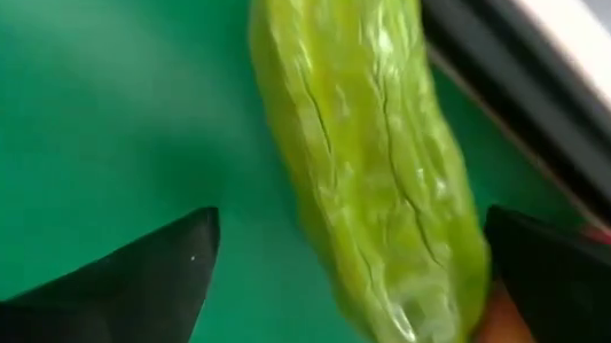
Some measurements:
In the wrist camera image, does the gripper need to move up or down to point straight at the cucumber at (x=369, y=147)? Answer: up
